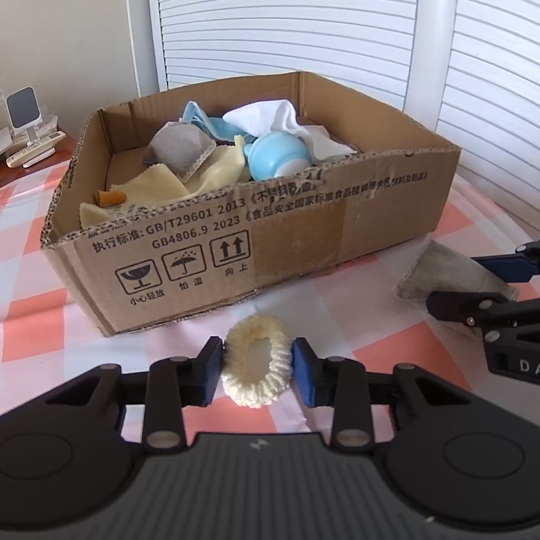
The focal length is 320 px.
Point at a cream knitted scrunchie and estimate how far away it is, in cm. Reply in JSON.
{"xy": [258, 330], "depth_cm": 15.1}
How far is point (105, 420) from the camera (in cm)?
6.6
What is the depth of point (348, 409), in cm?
7.1
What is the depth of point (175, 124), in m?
0.281
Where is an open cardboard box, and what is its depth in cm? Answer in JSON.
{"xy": [305, 237], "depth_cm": 17.5}
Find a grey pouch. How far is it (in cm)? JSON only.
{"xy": [180, 150], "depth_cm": 24.7}
